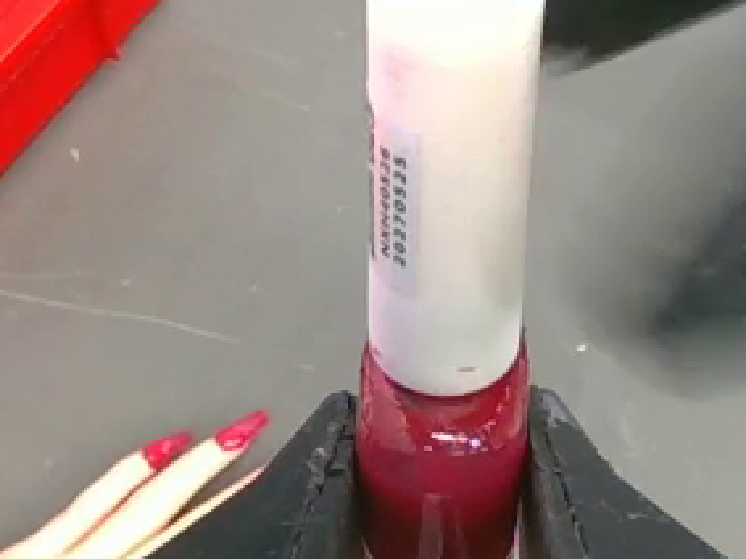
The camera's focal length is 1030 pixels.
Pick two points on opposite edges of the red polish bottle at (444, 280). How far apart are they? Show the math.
Physical size ≈ 1.5 cm
Edge pixels: (371, 279), (524, 283)
Size in pixels = √((524 − 371)² + (283 − 279)²) = 153 px
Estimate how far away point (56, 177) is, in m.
0.452
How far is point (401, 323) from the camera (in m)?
0.100
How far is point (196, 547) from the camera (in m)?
0.090
